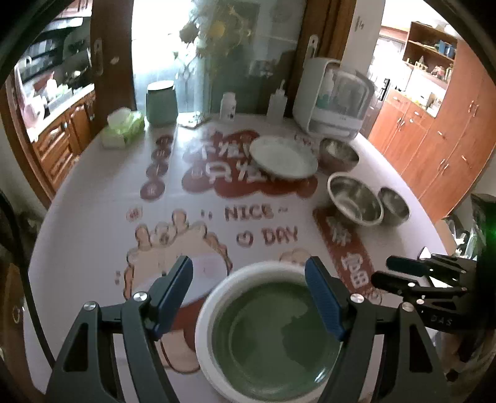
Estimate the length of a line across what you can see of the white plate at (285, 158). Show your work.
Actual size ~ 17.6 cm
Edges: (249, 149), (317, 166)
Size in pixels = sqrt((317 - 249)**2 + (166 - 149)**2) = 70 px
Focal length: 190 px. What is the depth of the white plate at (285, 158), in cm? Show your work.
Distance = focal length * actual size / size in pixels = 190 * 17.6 / 70 = 47.8 cm
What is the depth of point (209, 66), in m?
0.529
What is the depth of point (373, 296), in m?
0.272
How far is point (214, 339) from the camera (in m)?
0.199
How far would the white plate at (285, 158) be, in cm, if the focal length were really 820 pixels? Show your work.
Distance = focal length * actual size / size in pixels = 820 * 17.6 / 70 = 206.2 cm
